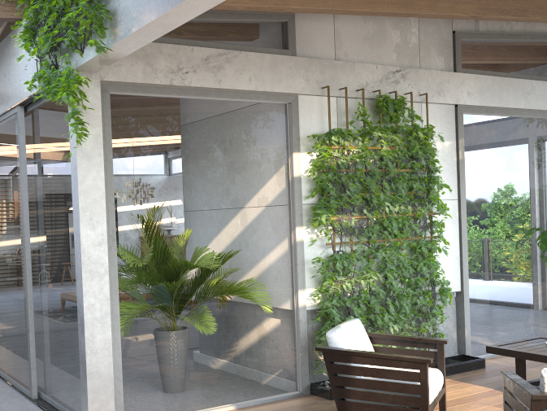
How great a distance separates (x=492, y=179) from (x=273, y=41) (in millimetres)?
2998

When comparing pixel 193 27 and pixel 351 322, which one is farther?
pixel 193 27

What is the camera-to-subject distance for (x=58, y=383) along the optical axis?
242 inches

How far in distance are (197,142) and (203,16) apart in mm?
1016

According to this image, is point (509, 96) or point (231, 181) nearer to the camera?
point (231, 181)

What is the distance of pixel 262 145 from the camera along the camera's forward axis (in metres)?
6.21

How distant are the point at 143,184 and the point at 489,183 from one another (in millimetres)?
3977

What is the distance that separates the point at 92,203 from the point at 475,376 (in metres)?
3.95

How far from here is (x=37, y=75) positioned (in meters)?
5.22

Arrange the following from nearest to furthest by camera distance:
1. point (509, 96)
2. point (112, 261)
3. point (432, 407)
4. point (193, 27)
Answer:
point (432, 407), point (112, 261), point (193, 27), point (509, 96)

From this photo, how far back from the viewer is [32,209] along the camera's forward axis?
6635 mm

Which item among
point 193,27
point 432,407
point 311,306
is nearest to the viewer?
point 432,407

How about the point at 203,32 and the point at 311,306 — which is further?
the point at 311,306

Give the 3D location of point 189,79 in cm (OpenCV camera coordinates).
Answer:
(-67, -101, 578)

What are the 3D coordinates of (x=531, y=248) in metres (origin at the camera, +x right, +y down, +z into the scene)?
(2.86, 0.48, 8.14)

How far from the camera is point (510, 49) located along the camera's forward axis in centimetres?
804

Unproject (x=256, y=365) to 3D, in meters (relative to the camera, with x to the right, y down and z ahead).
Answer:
(-0.15, 1.37, 6.10)

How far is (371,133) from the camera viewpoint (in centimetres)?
664

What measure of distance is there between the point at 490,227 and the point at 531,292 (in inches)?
39.0

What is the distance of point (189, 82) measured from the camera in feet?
19.0

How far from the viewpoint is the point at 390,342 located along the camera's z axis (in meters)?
5.68

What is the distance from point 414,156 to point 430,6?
1.36 meters

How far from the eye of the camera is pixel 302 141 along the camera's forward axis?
6.42 metres
